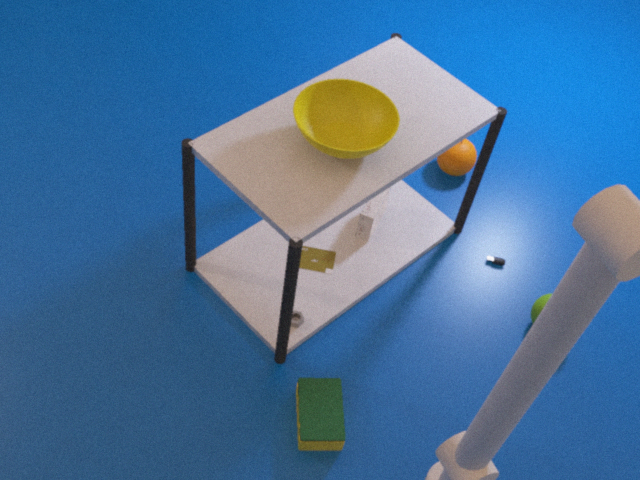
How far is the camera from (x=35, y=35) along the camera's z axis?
1.84 meters

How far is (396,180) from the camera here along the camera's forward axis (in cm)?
123.6

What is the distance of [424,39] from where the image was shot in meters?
2.00

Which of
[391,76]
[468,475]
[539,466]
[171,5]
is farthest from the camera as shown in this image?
[171,5]

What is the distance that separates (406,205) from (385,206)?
60mm

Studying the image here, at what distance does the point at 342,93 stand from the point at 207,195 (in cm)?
42.2

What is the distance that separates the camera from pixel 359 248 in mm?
1527

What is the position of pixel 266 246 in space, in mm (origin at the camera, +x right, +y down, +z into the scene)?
(-101, 12, 1505)

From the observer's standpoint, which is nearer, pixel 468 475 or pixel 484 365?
pixel 468 475

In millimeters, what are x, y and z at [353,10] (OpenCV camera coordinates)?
(86, -587, 2046)

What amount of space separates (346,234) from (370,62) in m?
0.34

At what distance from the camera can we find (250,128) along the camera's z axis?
126.4 centimetres

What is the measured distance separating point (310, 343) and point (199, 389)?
0.21 metres

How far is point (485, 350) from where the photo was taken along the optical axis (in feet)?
4.68

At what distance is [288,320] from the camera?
126.2 cm

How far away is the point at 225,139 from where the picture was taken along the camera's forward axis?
4.076 ft

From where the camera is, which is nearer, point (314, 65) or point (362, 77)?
point (362, 77)

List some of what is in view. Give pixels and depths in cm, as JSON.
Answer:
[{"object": "card", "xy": [317, 259], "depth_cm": 149.7}, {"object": "bowl", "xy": [345, 117], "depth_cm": 129.6}]
